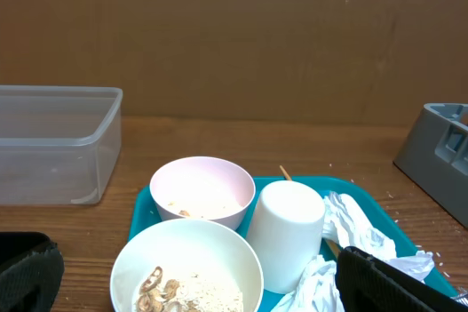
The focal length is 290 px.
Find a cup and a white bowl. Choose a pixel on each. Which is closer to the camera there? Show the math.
Cup: pixel (283, 238), depth ≈ 23.8 cm
White bowl: pixel (185, 244), depth ≈ 27.6 cm
Depths: 23.8 < 27.6
Closer: cup
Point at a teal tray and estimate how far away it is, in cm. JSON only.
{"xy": [325, 185], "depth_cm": 39.9}
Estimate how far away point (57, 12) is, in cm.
52.8
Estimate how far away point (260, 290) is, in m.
0.219
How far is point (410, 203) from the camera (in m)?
0.393
